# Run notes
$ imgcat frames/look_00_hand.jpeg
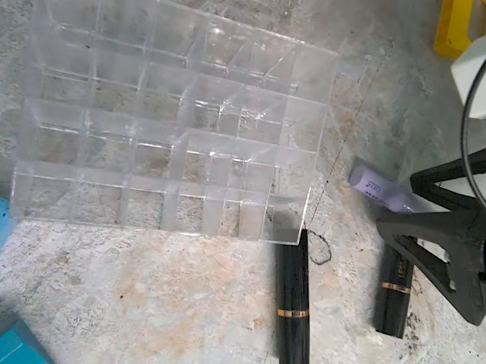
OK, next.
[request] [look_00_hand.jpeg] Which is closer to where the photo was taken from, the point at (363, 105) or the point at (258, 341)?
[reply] The point at (258, 341).
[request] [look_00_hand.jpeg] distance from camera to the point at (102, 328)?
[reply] About 23.3 centimeters.
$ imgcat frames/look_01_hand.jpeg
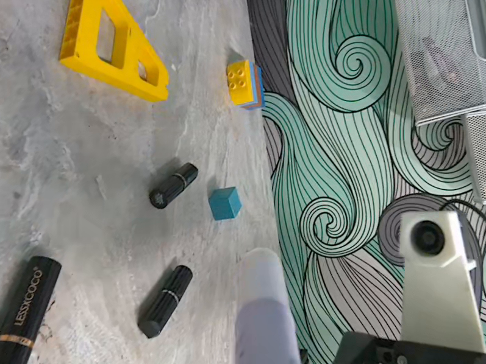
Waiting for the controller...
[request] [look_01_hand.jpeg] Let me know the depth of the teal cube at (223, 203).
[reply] About 53.3 centimeters.
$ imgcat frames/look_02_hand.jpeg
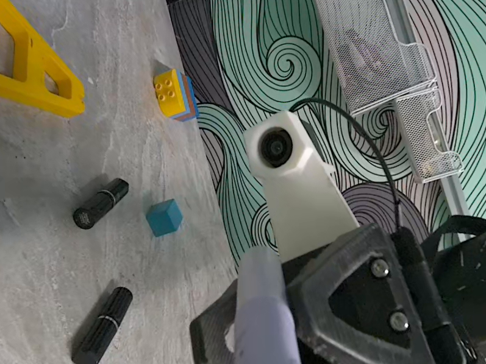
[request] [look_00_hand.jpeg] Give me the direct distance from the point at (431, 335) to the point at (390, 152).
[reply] About 13.3 centimeters.
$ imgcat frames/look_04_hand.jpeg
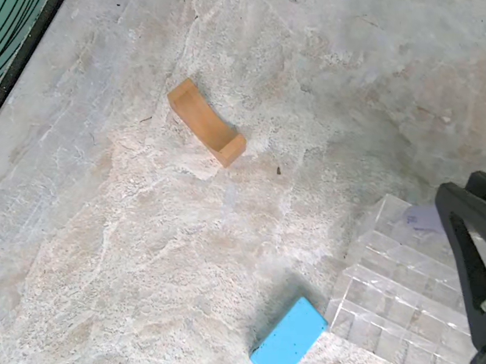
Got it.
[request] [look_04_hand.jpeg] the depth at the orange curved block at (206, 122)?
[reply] About 36.1 centimeters.
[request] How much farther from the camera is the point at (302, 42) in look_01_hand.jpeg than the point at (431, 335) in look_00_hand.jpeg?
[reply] 52.4 centimeters.
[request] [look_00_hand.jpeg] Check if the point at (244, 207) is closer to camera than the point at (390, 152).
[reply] Yes.
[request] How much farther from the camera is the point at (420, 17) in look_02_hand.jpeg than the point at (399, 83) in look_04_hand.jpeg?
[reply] 33.9 centimeters.
